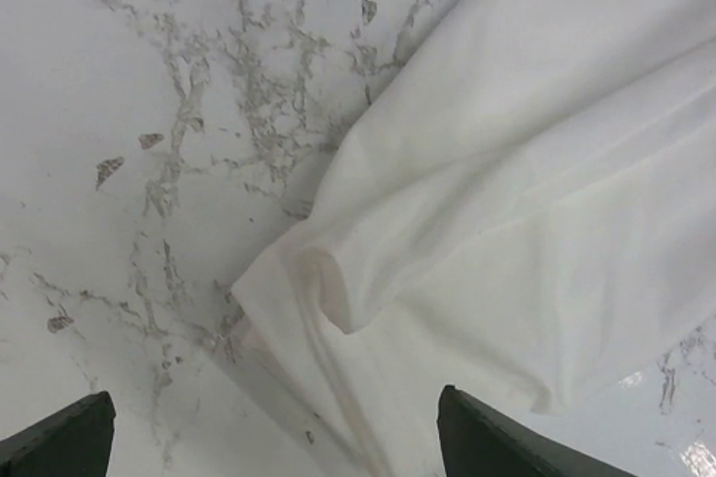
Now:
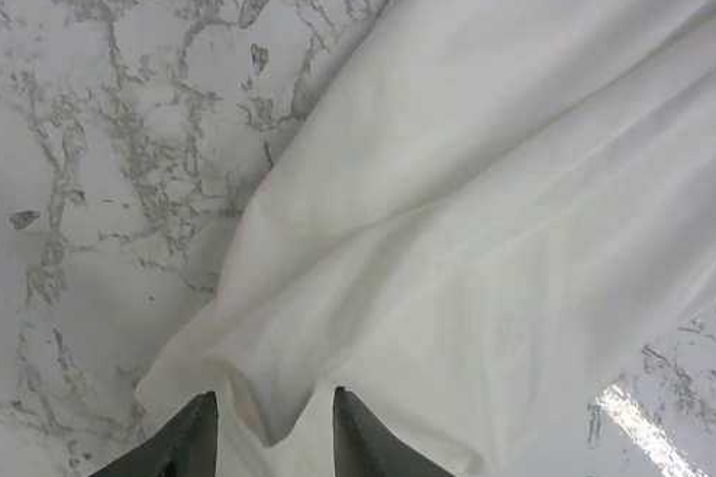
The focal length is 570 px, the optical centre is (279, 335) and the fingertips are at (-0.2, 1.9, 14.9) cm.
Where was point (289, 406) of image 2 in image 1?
[371, 299]
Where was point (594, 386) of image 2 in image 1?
[668, 340]
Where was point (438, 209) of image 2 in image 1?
[525, 144]
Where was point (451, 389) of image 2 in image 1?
[523, 321]
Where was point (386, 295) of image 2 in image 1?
[468, 215]
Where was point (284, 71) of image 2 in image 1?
[390, 23]
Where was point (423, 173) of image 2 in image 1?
[512, 117]
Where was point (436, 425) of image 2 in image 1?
[506, 353]
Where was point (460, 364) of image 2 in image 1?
[534, 299]
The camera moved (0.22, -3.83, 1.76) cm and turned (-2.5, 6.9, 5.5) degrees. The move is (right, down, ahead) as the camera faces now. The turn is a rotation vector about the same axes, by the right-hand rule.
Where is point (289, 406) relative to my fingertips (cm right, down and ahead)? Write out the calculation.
Same point in image 1: (371, 299)
Lens distortion: small
With the camera's turn undone = (371, 299) rotated by (2.5, -6.9, -5.5) degrees = (297, 269)
Disparity in y = 269 - 406 = -137 px
Pixels from centre = 269 - 335 = -66 px
Depth = (focal length × move down - pixels from centre × move ahead) / disparity = (570 × (-3.83) - (-66) × 1.76) / (-137) = (-2183.1 - (-116.16)) / (-137) = -2066.94 / (-137) = 15.1 cm
Right of the camera = (x - centre x) × depth / focal length = (289 - 279) × 15.1 / 570 = 0.3 cm
Down from the camera = (y - centre y) × depth / focal length = (406 - 335) × 15.1 / 570 = 1.9 cm
Offset = (right, down, depth) - fingertips = (0.3, 1.9, 15.1) - (-0.2, 1.9, 14.9) = (0.5, 0.0, 0.2) cm
If I closed now, would that point be between the fingertips? yes
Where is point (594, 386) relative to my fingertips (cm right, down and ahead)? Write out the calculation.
Same point in image 1: (668, 340)
Lens distortion: small
With the camera's turn undone = (668, 340) rotated by (2.5, -6.9, -5.5) degrees = (573, 284)
Disparity in y = 284 - 386 = -102 px
Pixels from centre = 284 - 335 = -51 px
Depth = (focal length × move down - pixels from centre × move ahead) / disparity = (570 × (-3.83) - (-51) × 1.76) / (-102) = (-2183.1 - (-89.76)) / (-102) = -2093.34 / (-102) = 20.5 cm
Right of the camera ≈ 11.5 cm
Down from the camera ≈ 1.8 cm
Offset = (right, down, depth) - fingertips = (11.5, 1.8, 20.5) - (-0.2, 1.9, 14.9) = (11.7, -0.1, 5.6) cm
If I closed now, would that point be between the fingertips? no
